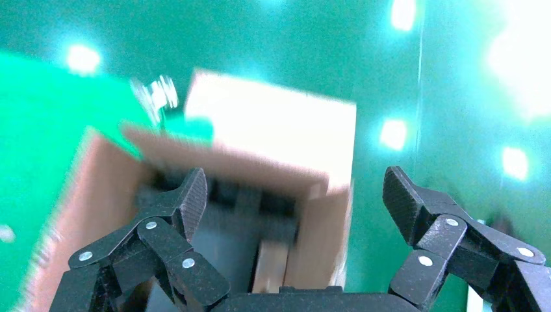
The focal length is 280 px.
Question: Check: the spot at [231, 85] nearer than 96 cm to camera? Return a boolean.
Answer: True

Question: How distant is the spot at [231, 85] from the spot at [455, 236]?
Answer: That's roughly 43.9 cm.

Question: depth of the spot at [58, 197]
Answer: About 42.4 cm.

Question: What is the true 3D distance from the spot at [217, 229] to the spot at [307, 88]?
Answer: That's roughly 28.1 cm.

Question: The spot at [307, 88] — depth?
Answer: 50.2 cm.

